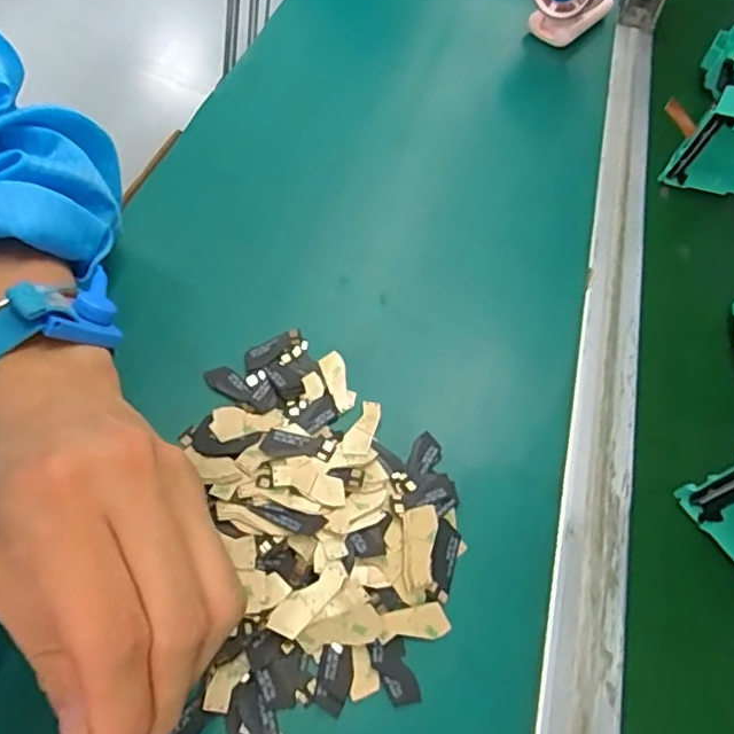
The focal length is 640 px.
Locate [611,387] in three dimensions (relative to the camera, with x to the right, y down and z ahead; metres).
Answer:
(0.149, 0.011, 0.400)

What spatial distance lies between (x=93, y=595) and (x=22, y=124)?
0.760 feet

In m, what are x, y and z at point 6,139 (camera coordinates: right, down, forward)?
(-0.171, -0.108, 0.290)

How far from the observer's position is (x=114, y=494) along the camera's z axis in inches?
7.07

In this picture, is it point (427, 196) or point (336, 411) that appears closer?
point (336, 411)

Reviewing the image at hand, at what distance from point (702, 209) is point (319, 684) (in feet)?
1.444

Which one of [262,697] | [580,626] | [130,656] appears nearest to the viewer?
[130,656]

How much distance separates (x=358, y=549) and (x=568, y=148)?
373mm

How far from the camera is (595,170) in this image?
498mm

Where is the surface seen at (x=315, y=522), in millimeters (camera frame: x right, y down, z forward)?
(-24, 72, 316)

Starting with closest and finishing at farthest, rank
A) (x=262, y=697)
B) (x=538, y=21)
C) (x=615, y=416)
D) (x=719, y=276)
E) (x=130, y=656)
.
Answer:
1. (x=130, y=656)
2. (x=262, y=697)
3. (x=615, y=416)
4. (x=719, y=276)
5. (x=538, y=21)

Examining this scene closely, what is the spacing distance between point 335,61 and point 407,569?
0.494m

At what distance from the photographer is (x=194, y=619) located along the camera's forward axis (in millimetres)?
181

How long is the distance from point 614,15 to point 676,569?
516 millimetres

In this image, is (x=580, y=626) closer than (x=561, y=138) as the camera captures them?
Yes

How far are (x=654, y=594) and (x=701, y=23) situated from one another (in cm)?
72.5

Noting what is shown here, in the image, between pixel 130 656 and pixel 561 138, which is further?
pixel 561 138

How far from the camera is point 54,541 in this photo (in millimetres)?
169

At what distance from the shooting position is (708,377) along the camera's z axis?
43.0 cm

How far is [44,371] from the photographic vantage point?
0.756 feet

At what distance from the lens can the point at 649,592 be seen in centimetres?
38.4

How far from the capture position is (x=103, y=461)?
181mm

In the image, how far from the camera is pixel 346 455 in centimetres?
33.8
